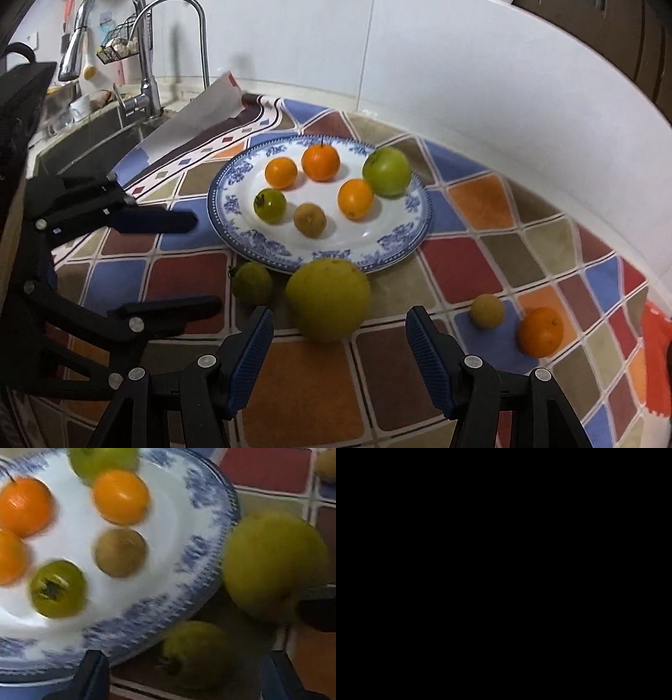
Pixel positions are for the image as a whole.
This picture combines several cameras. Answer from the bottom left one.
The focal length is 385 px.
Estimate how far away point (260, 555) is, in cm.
15.2
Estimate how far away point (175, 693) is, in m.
0.156
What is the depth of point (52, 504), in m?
0.236
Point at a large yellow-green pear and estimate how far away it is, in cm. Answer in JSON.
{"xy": [274, 566], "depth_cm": 15.0}
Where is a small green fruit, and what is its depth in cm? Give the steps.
Location: (196, 654)
Edge pixels: (173, 679), (224, 630)
Size in pixels = √((224 - 173)² + (679 - 630)²) = 71 px
Physical size ≈ 2.8 cm
Depth = focal length · physical size / size in pixels = 385 · 2.8 / 71 = 15.2 cm
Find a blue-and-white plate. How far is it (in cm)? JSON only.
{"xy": [190, 569], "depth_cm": 19.2}
